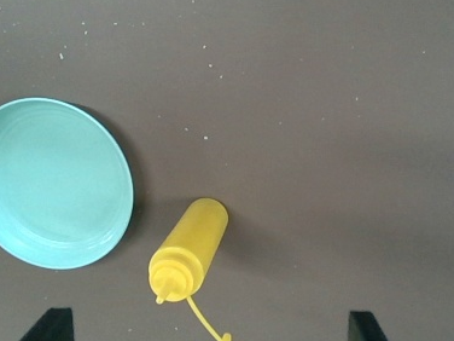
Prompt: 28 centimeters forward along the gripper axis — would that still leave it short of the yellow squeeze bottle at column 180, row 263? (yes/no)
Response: No

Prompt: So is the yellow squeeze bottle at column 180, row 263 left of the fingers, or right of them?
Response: left

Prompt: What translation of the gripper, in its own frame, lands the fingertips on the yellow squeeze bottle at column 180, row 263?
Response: 4.2 centimeters left / 5.9 centimeters down / 21.9 centimeters forward

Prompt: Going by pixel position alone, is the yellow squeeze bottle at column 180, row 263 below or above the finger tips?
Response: Above

